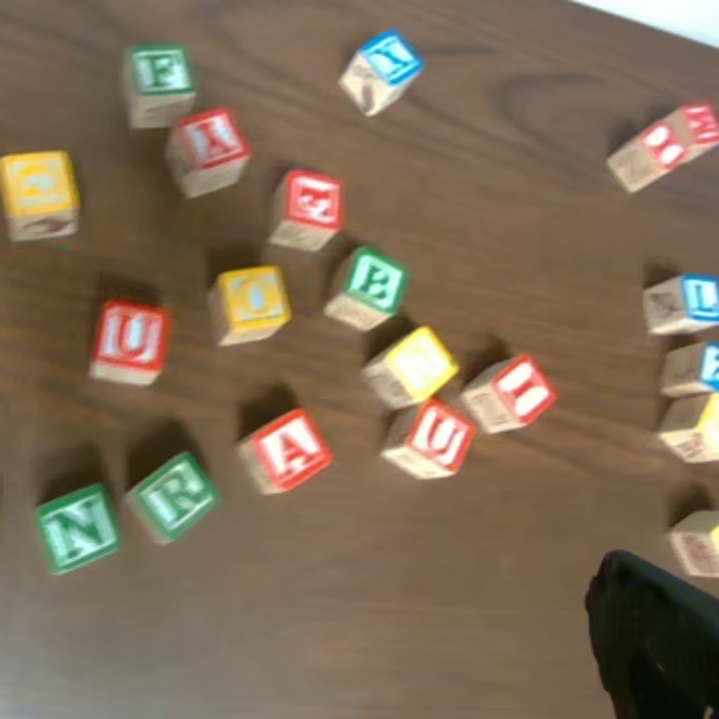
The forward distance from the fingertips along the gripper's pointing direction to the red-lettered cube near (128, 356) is 193 millimeters.
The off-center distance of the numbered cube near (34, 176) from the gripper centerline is 106 millimeters to the left.
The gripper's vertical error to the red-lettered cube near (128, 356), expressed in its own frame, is 55 millimeters down.
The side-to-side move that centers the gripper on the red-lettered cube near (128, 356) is 61 millimeters to the left.
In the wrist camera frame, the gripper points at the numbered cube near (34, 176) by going up.
